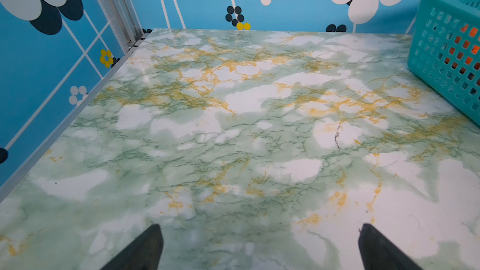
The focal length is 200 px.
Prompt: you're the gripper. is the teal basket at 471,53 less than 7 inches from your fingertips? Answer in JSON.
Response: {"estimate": false}

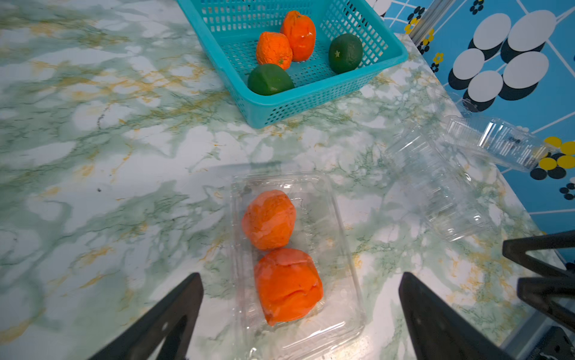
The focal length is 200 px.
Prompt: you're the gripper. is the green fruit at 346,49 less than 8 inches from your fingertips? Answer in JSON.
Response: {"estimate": false}

